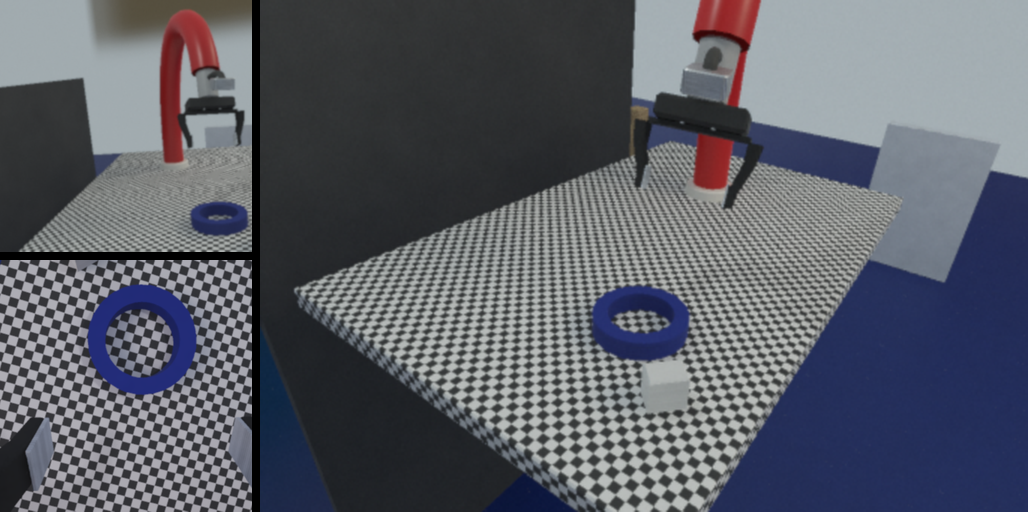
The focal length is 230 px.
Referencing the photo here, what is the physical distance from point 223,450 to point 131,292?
0.658 feet

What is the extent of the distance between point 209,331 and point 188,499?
7.58 inches

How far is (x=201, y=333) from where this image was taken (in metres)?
0.266

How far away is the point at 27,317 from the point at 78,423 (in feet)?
0.414

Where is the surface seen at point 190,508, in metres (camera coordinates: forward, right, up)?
(0.270, 0.074, -0.140)

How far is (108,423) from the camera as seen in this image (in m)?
0.259

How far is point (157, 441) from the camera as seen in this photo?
26.4 cm

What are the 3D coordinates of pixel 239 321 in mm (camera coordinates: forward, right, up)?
(270, 129, 73)

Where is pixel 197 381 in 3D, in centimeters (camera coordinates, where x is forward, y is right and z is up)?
(26.7, 8.1, 0.5)

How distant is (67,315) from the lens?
25.3 cm

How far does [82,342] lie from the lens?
25.5cm

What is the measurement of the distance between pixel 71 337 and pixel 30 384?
67mm

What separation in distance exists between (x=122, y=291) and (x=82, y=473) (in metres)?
0.197

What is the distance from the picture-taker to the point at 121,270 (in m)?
0.257

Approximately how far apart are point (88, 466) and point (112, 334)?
0.484 feet

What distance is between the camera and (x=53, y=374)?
0.253m

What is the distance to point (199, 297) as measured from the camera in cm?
26.5

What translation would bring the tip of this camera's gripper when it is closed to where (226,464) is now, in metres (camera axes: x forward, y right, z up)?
(0.153, 0.108, -0.066)

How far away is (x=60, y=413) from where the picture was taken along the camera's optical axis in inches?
10.01
